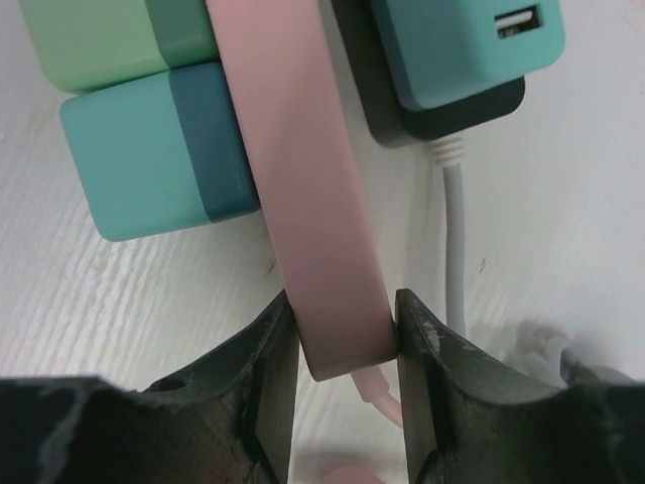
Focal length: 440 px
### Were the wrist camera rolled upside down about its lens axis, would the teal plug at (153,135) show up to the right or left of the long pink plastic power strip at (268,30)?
right

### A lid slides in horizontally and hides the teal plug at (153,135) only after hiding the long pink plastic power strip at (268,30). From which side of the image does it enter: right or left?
right

